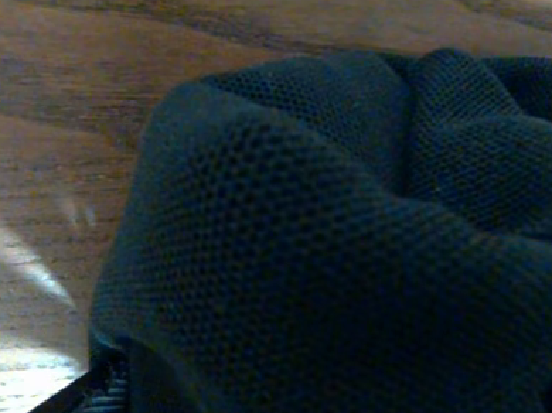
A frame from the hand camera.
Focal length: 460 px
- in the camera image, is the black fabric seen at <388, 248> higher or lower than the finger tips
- In the camera image, the black fabric seen at <388, 248> appears higher than the finger tips.
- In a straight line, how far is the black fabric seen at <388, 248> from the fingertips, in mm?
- It's 54 mm.
